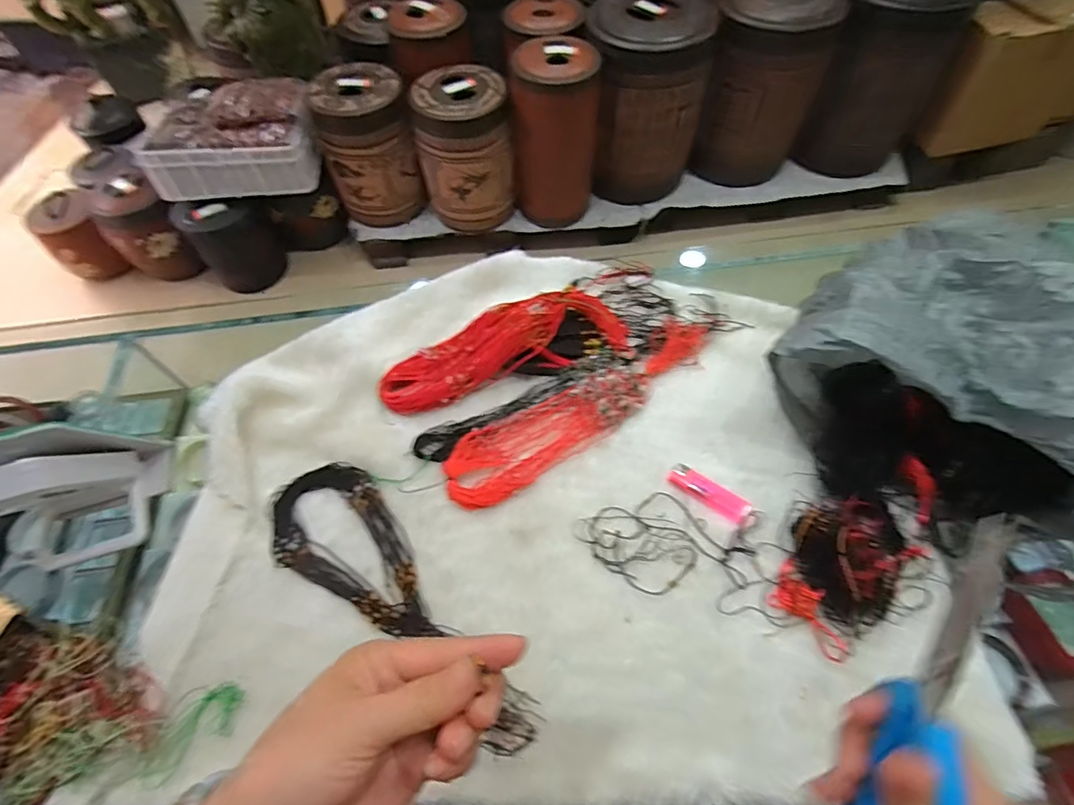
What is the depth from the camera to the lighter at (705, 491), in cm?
50.8
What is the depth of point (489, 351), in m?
0.55
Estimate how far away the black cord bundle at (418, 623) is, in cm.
46.7
